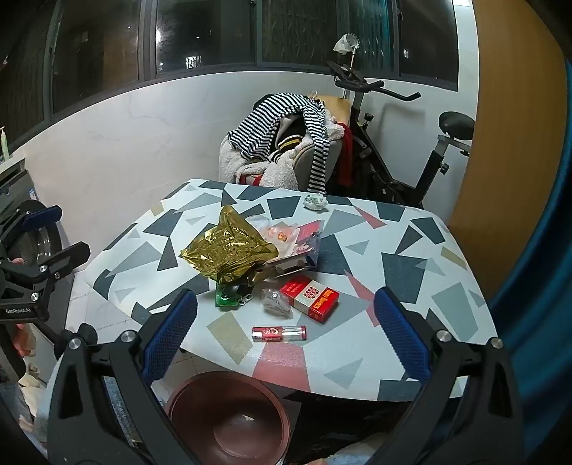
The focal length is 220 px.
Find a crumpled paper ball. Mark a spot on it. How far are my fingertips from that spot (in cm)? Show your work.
Where the fingertips would meet: pixel (288, 290), depth ≈ 12.9 cm
Crumpled paper ball: pixel (315, 202), depth ≈ 61.6 cm
Forward = object depth - fingertip depth = 61.6 - 12.9 = 48.7 cm
Right of the fingertips ≈ 8.2 cm
Down from the fingertips ≈ -11.2 cm
Total distance = √(forward² + right² + down²) = √(48.7² + 8.2² + (-11.2)²) = 50.6 cm
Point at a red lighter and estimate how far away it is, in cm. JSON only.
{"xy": [279, 333], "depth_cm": 30.9}
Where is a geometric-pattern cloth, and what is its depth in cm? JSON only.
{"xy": [411, 272], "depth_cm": 41.2}
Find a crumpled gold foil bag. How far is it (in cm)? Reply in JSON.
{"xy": [229, 247], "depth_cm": 33.9}
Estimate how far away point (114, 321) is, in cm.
77.6
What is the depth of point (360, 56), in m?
1.29
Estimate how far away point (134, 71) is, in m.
0.81
